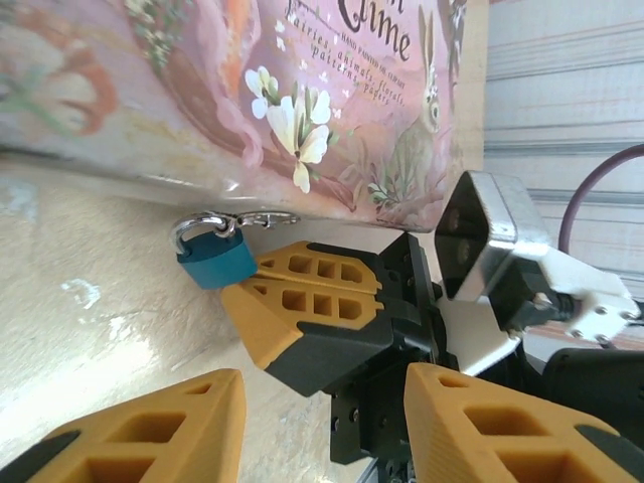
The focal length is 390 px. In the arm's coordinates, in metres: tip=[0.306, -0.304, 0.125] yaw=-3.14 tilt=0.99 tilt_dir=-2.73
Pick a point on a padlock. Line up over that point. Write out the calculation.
Padlock: pixel (213, 258)
Going straight down, the gripper lands at: (100, 304)
Gap right in the picture ≈ 0.017 m
Gap up in the picture ≈ 0.022 m
Picture right, in the arm's axes = (cos(yaw), sin(yaw)) = (cos(-3.14), sin(-3.14)) = (-1.000, -0.002)
Picture up, in the arm's axes = (-sin(yaw), cos(yaw)) = (0.002, -1.000)
Move = gap right × picture right + gap up × picture up = 0.017 × (-1.000, -0.002) + 0.022 × (0.002, -1.000) = (-0.017, -0.022) m
New position = tip + move = (0.306, -0.304) + (-0.017, -0.022) = (0.289, -0.326) m
Distance to move = √((-0.017)² + (-0.022)²) = 0.028 m
Lined up before moving (within 0.02 m)? 0.028 ≥ 0.02, so no
